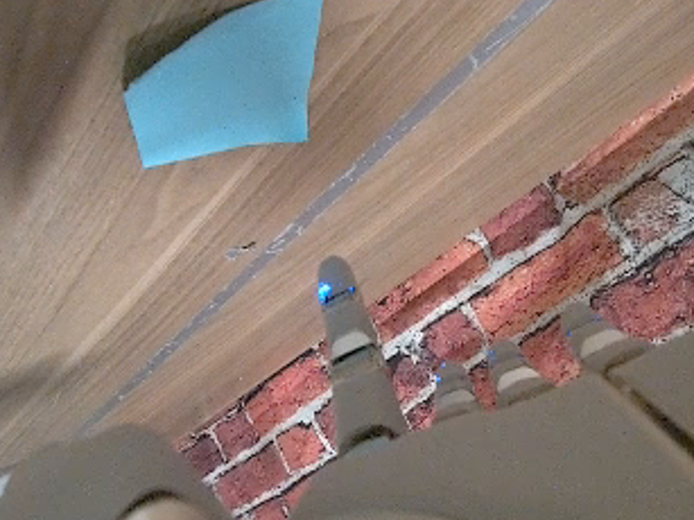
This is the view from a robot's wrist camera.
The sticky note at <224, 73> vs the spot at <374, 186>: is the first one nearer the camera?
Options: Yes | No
Yes

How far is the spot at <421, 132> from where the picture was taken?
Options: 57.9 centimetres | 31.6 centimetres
31.6 centimetres

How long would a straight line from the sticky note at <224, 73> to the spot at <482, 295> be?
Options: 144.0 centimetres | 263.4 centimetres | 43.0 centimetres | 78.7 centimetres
43.0 centimetres

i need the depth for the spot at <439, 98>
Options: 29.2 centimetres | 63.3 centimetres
29.2 centimetres

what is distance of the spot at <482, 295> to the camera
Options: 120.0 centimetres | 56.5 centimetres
56.5 centimetres

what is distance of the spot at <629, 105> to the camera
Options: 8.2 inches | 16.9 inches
16.9 inches

